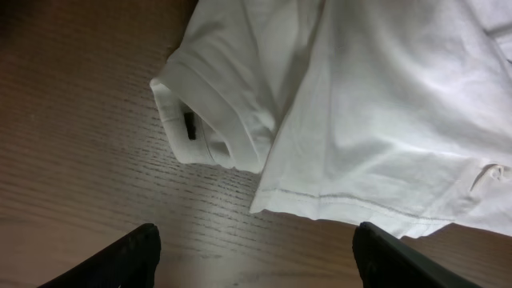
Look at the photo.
Tell me the along-axis distance from the gripper's tips to the white T-shirt at (381, 74). A rough figure will do.
Approx. 91 mm.

How far above or below the gripper's pointing line does the white T-shirt at (381, 74) sit in the in-hand camera? A rough figure will do.
Up 41 mm.

need to line the fingers up with the white T-shirt at (381, 74), which way, left or right?
Right.

